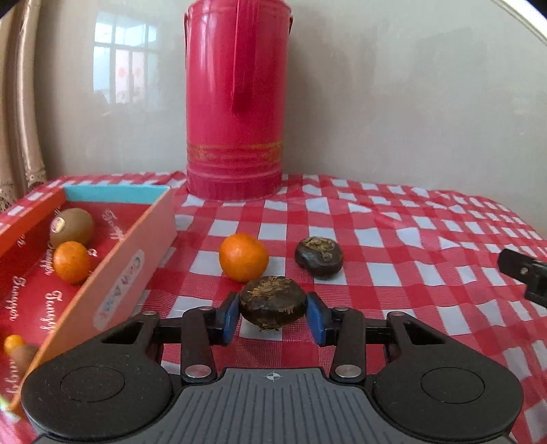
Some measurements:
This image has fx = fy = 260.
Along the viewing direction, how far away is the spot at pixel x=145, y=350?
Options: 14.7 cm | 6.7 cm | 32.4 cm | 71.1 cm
6.7 cm
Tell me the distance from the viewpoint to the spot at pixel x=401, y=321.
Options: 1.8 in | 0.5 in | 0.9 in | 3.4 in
3.4 in
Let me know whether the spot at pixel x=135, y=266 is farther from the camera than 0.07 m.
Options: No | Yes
Yes
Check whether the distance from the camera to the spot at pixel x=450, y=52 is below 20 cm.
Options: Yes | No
No
